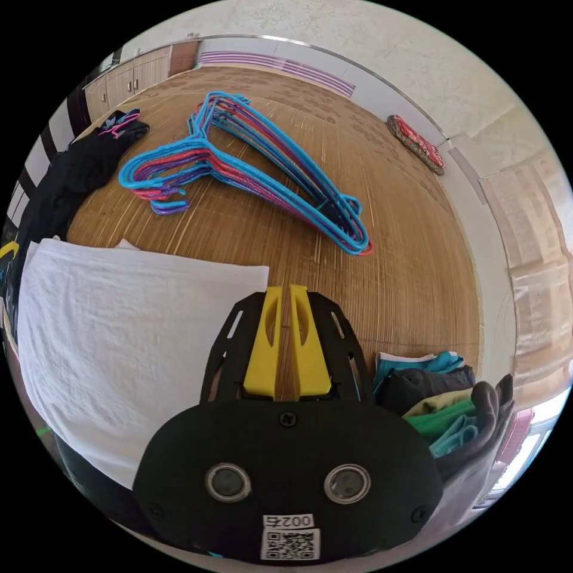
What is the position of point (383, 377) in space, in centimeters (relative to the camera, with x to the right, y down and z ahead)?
(16.2, 14.8, 23.5)

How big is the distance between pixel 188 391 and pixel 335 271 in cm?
26.1

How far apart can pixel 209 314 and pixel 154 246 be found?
0.402ft

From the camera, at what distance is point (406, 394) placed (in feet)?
0.501

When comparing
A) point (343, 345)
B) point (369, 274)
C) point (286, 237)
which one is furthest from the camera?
point (369, 274)

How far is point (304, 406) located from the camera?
48 mm

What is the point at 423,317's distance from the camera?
32.8 cm

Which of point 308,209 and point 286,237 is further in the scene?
point 286,237

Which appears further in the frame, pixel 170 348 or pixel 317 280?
pixel 317 280

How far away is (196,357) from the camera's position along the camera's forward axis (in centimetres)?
16.2

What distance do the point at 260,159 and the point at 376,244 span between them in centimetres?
28.8

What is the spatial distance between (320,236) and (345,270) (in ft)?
0.235

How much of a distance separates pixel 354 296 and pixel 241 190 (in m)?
0.255

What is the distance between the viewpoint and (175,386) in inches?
5.53

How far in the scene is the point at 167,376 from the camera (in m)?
0.141

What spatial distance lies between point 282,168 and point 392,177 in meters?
0.465

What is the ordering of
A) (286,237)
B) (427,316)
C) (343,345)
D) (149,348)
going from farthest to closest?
(427,316) > (286,237) > (149,348) > (343,345)

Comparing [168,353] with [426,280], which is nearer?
[168,353]

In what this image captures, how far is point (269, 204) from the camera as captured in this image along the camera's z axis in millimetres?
250

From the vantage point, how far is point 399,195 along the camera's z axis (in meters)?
0.426

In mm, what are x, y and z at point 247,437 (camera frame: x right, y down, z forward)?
(-13, 45, 39)

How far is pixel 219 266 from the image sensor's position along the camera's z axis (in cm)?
20.1

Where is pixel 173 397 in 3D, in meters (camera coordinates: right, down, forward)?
(-0.126, 0.118, 0.136)
